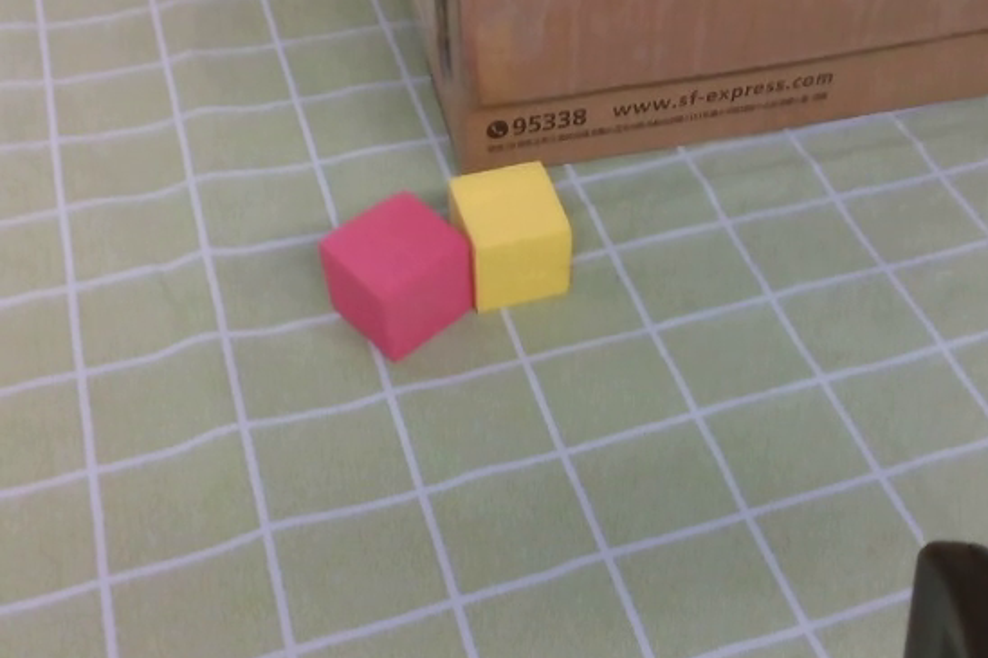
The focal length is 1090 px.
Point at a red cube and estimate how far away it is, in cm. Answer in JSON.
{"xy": [399, 267], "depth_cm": 36.5}
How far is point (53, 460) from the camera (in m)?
0.355
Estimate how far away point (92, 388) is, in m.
0.373
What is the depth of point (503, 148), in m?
0.434
